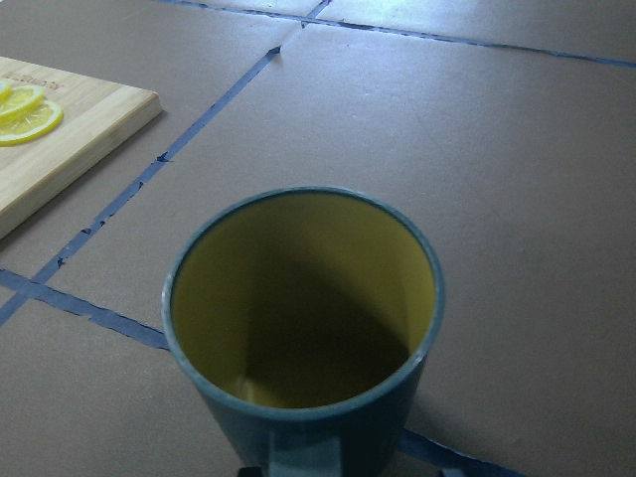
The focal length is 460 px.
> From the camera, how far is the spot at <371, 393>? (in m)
Around 0.114 meters.
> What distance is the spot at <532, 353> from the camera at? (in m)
Estimated at 0.220 meters.
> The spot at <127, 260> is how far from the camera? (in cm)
About 27.1 centimeters.
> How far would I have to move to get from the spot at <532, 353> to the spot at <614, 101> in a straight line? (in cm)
My estimate is 25.8 centimeters.
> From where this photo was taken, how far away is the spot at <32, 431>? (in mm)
About 204 millimeters.
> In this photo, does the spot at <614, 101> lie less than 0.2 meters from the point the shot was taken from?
no
